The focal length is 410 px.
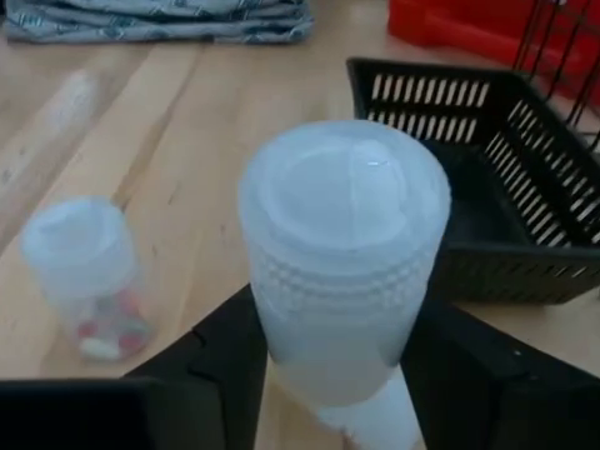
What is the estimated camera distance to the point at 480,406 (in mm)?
65

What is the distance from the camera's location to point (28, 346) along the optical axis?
16.2cm

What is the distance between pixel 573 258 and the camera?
0.149 metres

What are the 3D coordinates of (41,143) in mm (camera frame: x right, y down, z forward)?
(-166, -53, 257)

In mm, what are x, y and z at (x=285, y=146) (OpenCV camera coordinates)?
(-2, -12, 63)

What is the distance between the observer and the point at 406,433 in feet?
0.491

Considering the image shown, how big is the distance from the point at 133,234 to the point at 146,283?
33mm

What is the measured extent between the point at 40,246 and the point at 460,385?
12.2 centimetres

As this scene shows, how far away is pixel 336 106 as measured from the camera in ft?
1.045

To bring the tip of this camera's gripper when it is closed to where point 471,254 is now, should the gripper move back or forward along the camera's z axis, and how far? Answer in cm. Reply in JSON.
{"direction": "forward", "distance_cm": 3.9}

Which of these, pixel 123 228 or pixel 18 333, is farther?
pixel 18 333

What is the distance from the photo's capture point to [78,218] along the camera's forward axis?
0.435 ft

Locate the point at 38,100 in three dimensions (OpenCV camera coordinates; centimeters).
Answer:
(-19.2, -9.1, 29.3)

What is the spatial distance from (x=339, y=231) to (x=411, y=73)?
0.231 metres

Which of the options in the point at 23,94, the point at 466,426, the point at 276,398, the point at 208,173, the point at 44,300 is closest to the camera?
the point at 466,426

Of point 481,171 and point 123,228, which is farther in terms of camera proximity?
point 481,171

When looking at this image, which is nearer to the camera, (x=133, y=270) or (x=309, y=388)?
(x=309, y=388)

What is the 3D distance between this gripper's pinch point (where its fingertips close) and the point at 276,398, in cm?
6.9

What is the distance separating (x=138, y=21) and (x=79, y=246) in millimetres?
329

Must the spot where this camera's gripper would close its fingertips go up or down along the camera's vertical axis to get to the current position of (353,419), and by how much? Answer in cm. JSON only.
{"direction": "down", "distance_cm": 5.2}

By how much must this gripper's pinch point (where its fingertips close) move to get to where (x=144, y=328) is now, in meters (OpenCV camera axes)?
(-0.070, 0.022, 0.053)

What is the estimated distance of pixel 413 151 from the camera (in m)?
0.062

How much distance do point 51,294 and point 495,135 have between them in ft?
0.868

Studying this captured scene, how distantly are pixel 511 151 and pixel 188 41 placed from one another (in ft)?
0.979

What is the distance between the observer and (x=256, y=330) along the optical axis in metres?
0.082

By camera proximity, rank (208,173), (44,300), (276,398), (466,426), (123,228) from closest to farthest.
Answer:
(466,426) → (123,228) → (276,398) → (44,300) → (208,173)

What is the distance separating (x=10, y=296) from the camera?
177mm
